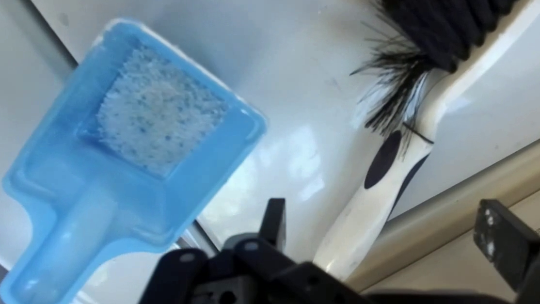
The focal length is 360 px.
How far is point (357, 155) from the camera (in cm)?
21.2
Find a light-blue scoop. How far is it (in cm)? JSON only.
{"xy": [145, 136], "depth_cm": 16.3}
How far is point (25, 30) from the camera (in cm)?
13.9
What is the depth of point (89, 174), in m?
0.15
